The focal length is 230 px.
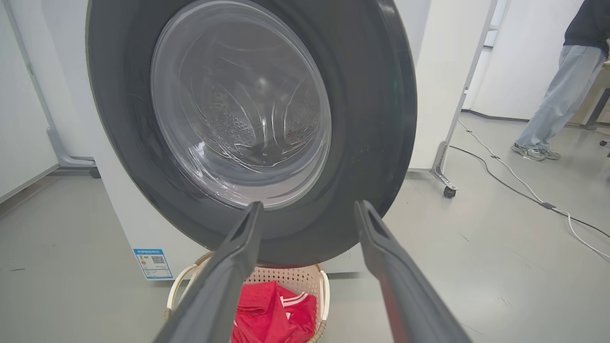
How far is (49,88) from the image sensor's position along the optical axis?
0.840m

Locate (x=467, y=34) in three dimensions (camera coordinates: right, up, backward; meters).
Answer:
(0.639, 0.586, -0.888)

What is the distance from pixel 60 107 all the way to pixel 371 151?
125.9 cm

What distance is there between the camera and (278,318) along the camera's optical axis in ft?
1.499

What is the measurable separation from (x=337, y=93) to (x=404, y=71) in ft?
0.233

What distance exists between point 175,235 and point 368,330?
0.507m

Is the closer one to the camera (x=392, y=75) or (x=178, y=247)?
(x=392, y=75)

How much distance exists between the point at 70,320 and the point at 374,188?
2.025 feet

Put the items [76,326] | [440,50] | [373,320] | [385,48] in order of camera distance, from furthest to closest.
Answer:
[440,50] → [373,320] → [76,326] → [385,48]

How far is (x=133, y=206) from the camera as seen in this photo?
46.2 centimetres

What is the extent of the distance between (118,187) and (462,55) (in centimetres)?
124.6

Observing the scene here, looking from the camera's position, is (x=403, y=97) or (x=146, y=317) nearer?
(x=403, y=97)

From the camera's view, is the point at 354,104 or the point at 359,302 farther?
the point at 359,302

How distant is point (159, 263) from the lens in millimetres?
526

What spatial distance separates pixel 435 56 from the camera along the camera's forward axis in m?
0.934

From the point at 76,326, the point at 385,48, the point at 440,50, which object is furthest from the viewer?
the point at 440,50

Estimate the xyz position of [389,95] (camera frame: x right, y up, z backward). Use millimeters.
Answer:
(82, 86, -228)

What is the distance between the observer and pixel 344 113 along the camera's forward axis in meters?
0.260

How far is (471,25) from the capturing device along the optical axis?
87.0cm

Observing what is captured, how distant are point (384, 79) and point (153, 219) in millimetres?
504

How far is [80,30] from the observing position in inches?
11.91

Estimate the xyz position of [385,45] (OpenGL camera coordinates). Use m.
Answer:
(0.074, 0.127, -0.212)

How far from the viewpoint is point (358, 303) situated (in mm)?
630
